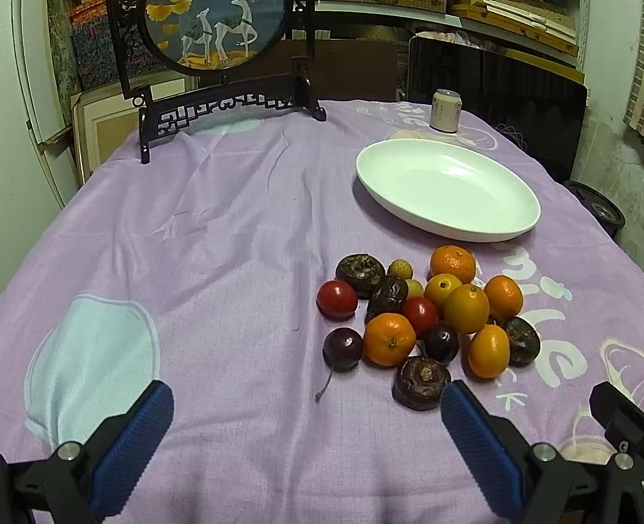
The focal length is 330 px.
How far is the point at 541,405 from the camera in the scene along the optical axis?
0.645 ft

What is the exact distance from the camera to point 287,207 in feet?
1.269

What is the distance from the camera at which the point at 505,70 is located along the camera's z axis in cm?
108.5

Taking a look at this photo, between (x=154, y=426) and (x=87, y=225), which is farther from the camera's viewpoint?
(x=87, y=225)

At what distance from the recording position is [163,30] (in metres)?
0.442

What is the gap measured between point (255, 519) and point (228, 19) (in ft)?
2.376

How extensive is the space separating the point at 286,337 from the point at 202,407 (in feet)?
0.274

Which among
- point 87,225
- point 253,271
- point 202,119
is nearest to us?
point 253,271

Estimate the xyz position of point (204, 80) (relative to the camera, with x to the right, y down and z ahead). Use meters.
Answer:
(-0.464, -0.752, 1.138)

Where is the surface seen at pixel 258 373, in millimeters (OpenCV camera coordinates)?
(-46, 80, 224)

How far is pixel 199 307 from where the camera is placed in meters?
0.262

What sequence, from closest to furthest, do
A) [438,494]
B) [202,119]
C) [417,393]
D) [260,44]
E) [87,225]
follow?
[438,494] < [417,393] < [87,225] < [260,44] < [202,119]

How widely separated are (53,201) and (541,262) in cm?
169.9

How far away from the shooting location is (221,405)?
20.1 centimetres

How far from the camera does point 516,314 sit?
252 mm

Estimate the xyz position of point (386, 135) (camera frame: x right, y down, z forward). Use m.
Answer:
(0.127, -0.249, 0.603)

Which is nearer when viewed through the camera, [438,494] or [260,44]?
[438,494]

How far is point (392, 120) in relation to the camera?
67.8cm

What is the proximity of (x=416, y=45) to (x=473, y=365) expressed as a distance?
128.6 centimetres

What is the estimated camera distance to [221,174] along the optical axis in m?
0.452

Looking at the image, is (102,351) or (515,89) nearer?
(102,351)

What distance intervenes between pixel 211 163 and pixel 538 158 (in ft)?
5.017

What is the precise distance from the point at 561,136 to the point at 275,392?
1.755 m
